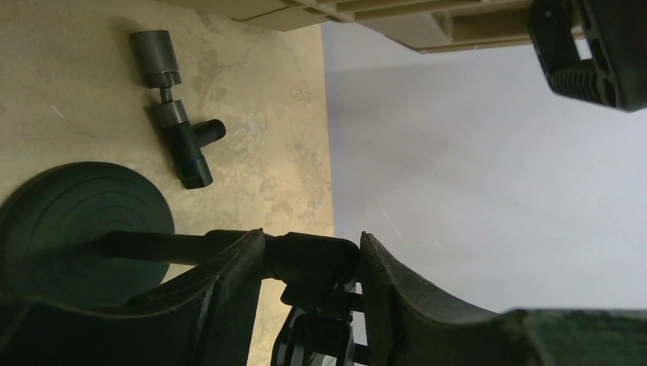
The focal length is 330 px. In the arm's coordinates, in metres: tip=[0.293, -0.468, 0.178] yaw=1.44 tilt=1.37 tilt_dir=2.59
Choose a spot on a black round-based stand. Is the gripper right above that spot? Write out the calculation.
Black round-based stand: pixel (76, 221)
Spot straight below the gripper: (291, 240)
Error right in the image ≈ -0.020 m
Error up in the image ≈ 0.015 m
Image right, in the arm's axes = (cos(yaw), sin(yaw)) = (cos(1.44), sin(1.44)) = (0.130, 0.991)
Image up, in the arm's axes = (-sin(yaw), cos(yaw)) = (-0.991, 0.130)
Move = error right × image right + error up × image up = -0.020 × (0.130, 0.991) + 0.015 × (-0.991, 0.130) = (-0.017, -0.018) m
Goal = tip + move = (0.293, -0.468) + (-0.017, -0.018) = (0.276, -0.486) m
Distance to move = √((-0.017)² + (-0.018)²) = 0.025 m
Lined up (within 0.02 m)? 0.025 ≥ 0.02, so no
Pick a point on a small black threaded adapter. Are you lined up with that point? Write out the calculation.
Small black threaded adapter: pixel (172, 114)
Spot straight below the gripper: (291, 240)
Error right in the image ≈ 0.030 m, after correcting for the viewing angle (in raw pixels, the point is left of the landing spot)
Error up in the image ≈ 0.109 m
Image right, in the arm's axes = (cos(yaw), sin(yaw)) = (cos(1.44), sin(1.44)) = (0.130, 0.991)
Image up, in the arm's axes = (-sin(yaw), cos(yaw)) = (-0.991, 0.130)
Move = error right × image right + error up × image up = 0.030 × (0.130, 0.991) + 0.109 × (-0.991, 0.130) = (-0.104, 0.044) m
Goal = tip + move = (0.293, -0.468) + (-0.104, 0.044) = (0.189, -0.424) m
Distance to move = √((-0.104)² + 0.044²) = 0.113 m
Lined up (within 0.02 m)? 0.113 ≥ 0.02, so no
